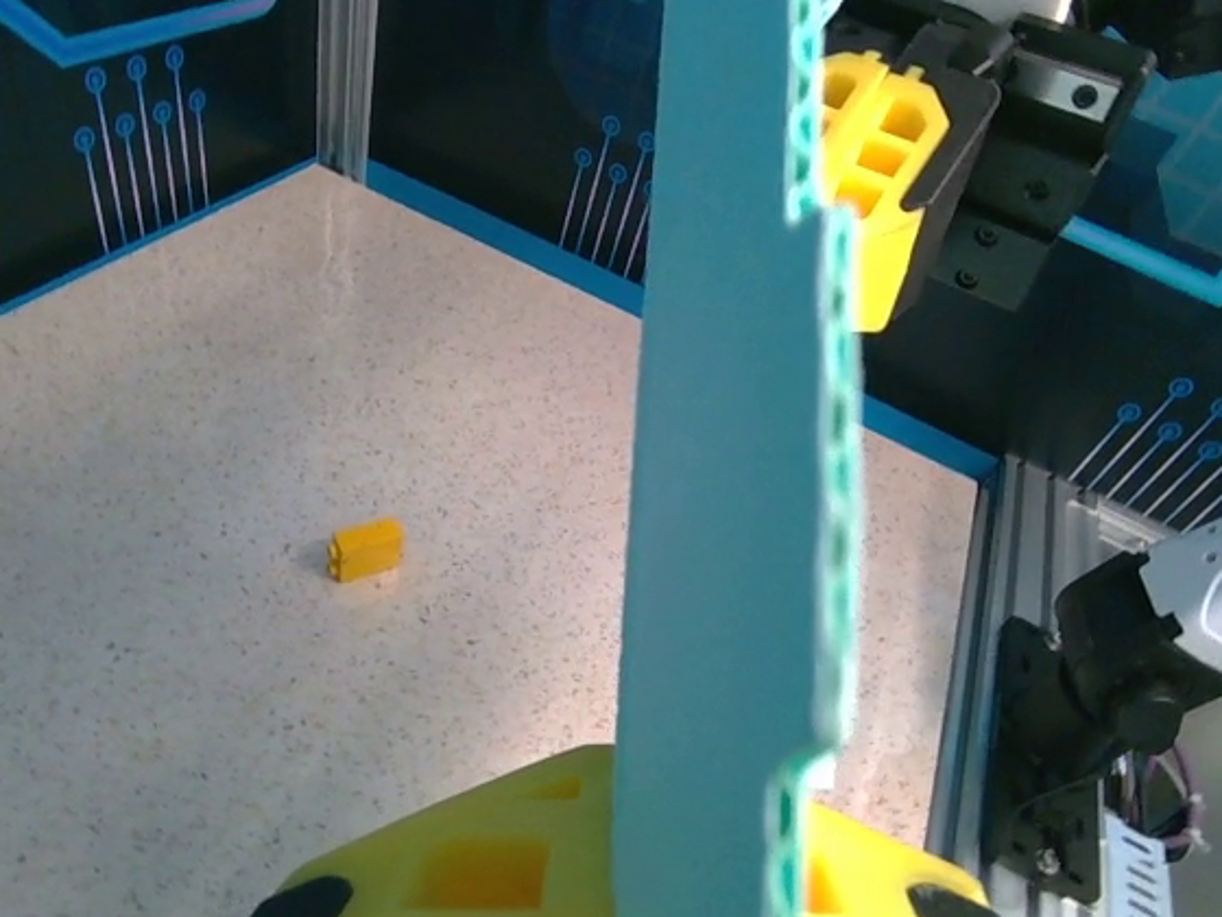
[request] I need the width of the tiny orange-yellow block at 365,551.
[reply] Approximately 0.045 meters.
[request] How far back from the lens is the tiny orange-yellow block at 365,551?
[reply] Approximately 0.504 meters.
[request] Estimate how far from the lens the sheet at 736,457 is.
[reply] Approximately 0.055 meters.
